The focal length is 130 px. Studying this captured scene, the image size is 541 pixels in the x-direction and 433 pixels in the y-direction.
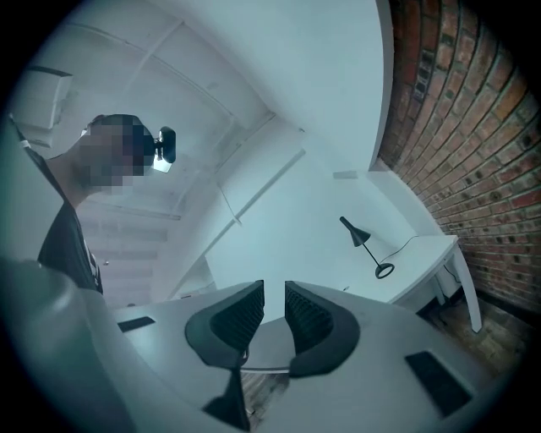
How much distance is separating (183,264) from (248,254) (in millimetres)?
1828

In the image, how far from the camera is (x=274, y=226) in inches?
53.38

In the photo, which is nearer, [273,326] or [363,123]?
[363,123]

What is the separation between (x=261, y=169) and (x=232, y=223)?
0.801m

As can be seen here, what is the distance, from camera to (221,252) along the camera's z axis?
1733mm

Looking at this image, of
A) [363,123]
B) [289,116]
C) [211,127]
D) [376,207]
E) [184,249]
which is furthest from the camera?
[184,249]

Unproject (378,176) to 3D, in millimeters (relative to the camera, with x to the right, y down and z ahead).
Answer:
(786, -328, 792)

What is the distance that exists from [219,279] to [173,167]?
1.894 m

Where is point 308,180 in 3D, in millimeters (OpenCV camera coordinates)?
(332, -389, 1234)

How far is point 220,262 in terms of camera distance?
5.641ft

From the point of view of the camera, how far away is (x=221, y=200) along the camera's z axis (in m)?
1.779

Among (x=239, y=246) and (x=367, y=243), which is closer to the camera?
(x=367, y=243)

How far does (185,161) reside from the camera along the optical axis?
1676mm

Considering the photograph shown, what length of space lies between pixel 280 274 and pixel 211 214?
4.490 feet

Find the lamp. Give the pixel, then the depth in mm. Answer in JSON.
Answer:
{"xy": [363, 241], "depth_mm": 699}

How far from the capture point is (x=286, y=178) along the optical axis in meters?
1.364

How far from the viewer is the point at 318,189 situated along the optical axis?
3.847 ft

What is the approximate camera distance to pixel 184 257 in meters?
2.207
